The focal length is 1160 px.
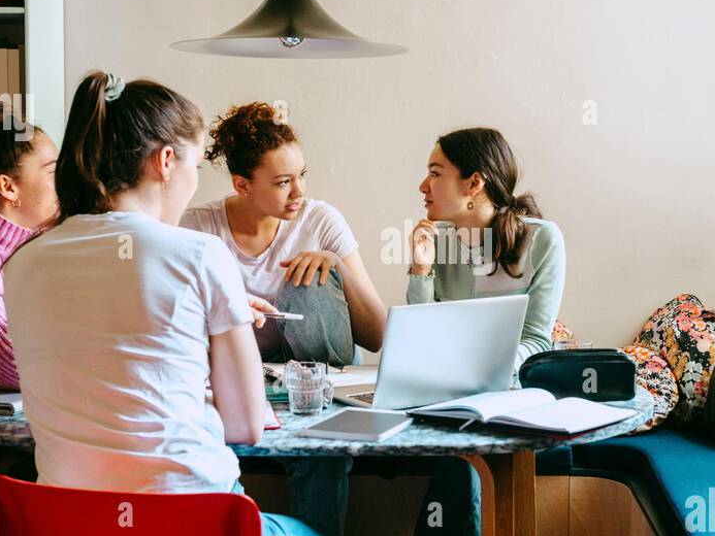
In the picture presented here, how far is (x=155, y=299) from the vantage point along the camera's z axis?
1753 mm

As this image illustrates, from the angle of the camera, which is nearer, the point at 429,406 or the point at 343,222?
the point at 429,406

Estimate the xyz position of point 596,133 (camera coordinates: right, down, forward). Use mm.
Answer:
(787, -443, 3789)

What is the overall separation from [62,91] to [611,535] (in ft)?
7.47

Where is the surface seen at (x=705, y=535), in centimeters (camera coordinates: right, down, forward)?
(68, 53, 224)

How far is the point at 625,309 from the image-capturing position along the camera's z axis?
3811 mm

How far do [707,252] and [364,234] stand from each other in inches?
44.7

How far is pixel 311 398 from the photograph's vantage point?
221 centimetres

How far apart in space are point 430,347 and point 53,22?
87.4 inches

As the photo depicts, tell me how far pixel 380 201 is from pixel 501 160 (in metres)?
0.68

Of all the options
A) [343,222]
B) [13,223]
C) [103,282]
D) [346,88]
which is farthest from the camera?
[346,88]

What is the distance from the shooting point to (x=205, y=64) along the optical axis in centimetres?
394

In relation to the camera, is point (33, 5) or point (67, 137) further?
point (33, 5)

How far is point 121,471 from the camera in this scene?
1791mm

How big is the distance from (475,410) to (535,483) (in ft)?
3.08

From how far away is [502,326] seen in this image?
89.9 inches

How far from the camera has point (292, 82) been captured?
12.8 ft

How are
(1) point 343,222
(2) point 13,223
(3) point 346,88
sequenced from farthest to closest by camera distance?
(3) point 346,88 → (1) point 343,222 → (2) point 13,223

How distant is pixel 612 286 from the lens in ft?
12.5

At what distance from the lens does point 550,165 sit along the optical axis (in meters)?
3.81

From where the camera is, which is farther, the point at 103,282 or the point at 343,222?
the point at 343,222

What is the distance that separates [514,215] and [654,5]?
1.00m

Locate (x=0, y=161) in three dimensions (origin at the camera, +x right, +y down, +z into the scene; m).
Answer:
(-0.79, -0.24, 2.64)
